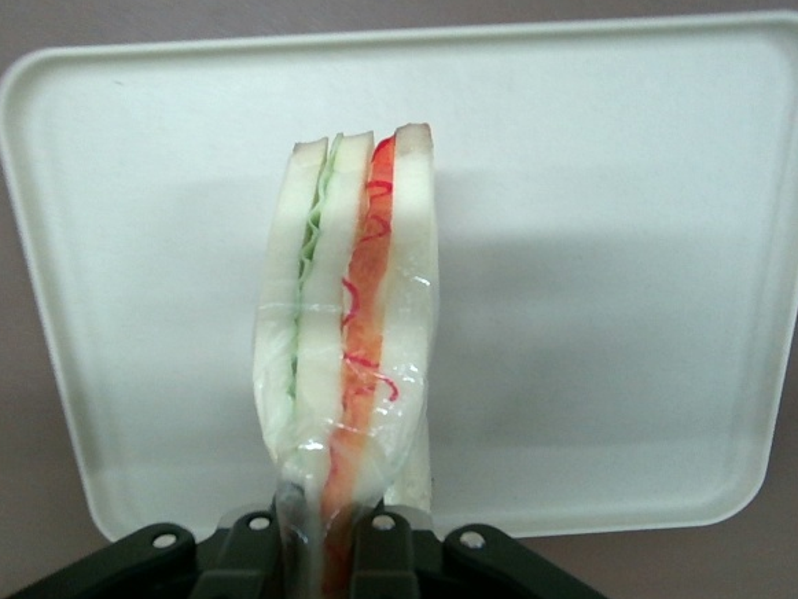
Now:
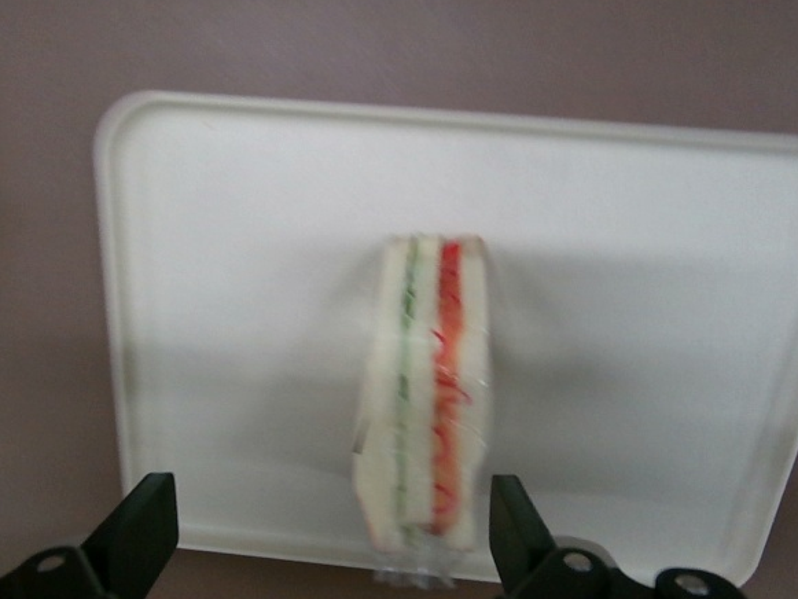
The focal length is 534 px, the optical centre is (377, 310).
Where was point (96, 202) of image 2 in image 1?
[1, 185]
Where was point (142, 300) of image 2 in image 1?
[69, 290]
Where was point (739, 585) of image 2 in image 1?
[745, 513]
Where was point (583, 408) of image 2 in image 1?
[564, 347]
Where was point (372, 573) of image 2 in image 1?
hidden
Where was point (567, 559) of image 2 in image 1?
on the gripper
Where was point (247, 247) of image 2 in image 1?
[179, 216]
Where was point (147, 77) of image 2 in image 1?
[38, 33]
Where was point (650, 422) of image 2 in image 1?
[635, 353]
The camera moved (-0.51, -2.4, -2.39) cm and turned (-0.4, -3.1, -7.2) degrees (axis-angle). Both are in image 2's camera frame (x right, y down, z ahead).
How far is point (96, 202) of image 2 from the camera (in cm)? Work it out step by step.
Match in image 1: (1, 185)
Lens distortion: small
Without the rotation = (1, 185) rotated by (0.4, 3.1, 7.2) degrees = (60, 143)
Disparity in y = 143 - 202 = -59 px
Pixels from centre = 143 - 310 = -167 px
Depth = (focal length · move down - pixels from centre · move ahead) / disparity = (534 · (-2.4) - (-167) · (-2.39)) / (-59) = (-1281.6 - 399.13) / (-59) = -1680.73 / (-59) = 28.5 cm
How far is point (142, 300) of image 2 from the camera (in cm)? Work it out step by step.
Match in image 1: (69, 290)
Lens distortion: small
Without the rotation = (69, 290) rotated by (0.4, 3.1, 7.2) degrees = (111, 251)
Disparity in y = 251 - 300 = -49 px
Pixels from centre = 251 - 310 = -59 px
Depth = (focal length · move down - pixels from centre · move ahead) / disparity = (534 · (-2.4) - (-59) · (-2.39)) / (-49) = (-1281.6 - 141.01) / (-49) = -1422.61 / (-49) = 29.0 cm
